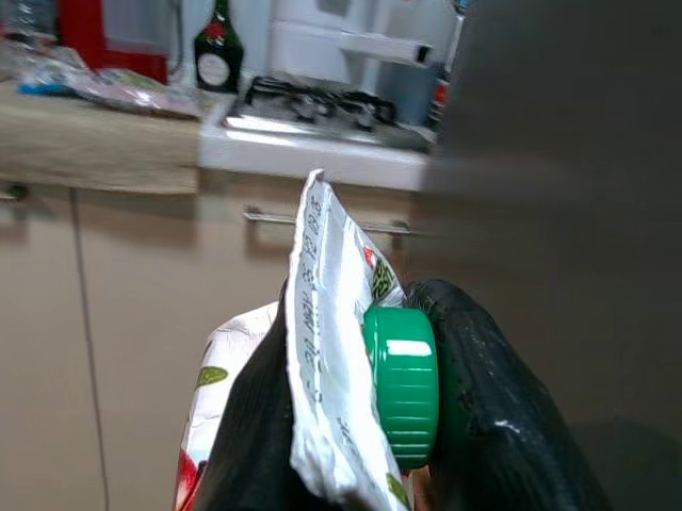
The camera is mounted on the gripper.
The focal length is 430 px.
### Under 0.6 metres from the camera, pixel [372, 97]? Return a boolean.
false

### Under 0.029 metres from the camera, pixel [395, 423]? Return a boolean.
false

### Under 0.9 metres from the camera, pixel [227, 198]? Return a boolean.
true

### Under 0.1 metres from the camera, pixel [379, 384]? Return a boolean.
true

### Under 0.32 metres from the camera, pixel [113, 343]? Return a boolean.
false

### Under 0.05 metres from the camera, pixel [424, 425]? Return a boolean.
false

### Tell me the distance from the viewpoint to pixel [65, 78]. No need to be exact.
0.51 metres

